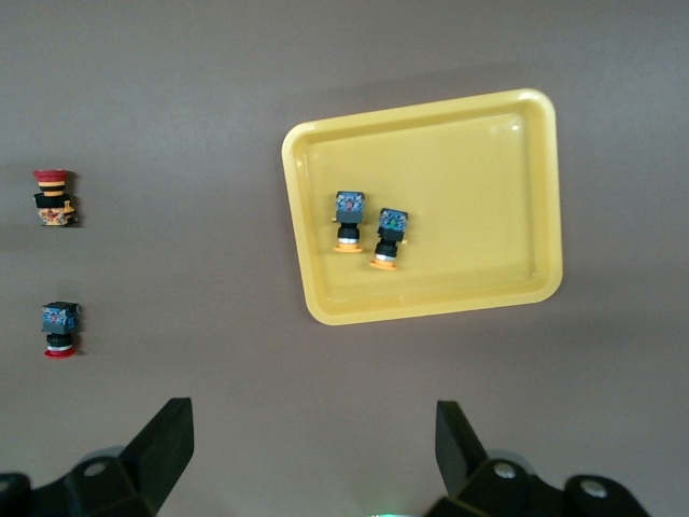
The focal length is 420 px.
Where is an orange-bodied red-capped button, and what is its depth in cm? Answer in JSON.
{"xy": [54, 198], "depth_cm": 55.7}
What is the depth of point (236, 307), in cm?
59.6
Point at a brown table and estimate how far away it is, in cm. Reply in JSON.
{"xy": [162, 97], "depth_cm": 54.6}
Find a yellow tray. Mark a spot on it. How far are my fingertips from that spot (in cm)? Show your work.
Where the fingertips would meet: pixel (319, 411), depth ≈ 16.4 cm
Yellow tray: pixel (516, 205), depth ≈ 54.3 cm
Ahead = object depth - fingertip depth = 54.3 - 16.4 = 37.9 cm
Right of the fingertips ≈ 23.2 cm
Down from the fingertips ≈ -13.2 cm
Total distance = sqrt(ahead^2 + right^2 + down^2) = sqrt(37.9^2 + 23.2^2 + (-13.2)^2) = 46.4 cm
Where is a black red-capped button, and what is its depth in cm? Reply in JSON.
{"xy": [60, 329], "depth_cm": 58.9}
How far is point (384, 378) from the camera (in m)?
0.601
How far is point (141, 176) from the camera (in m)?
0.568
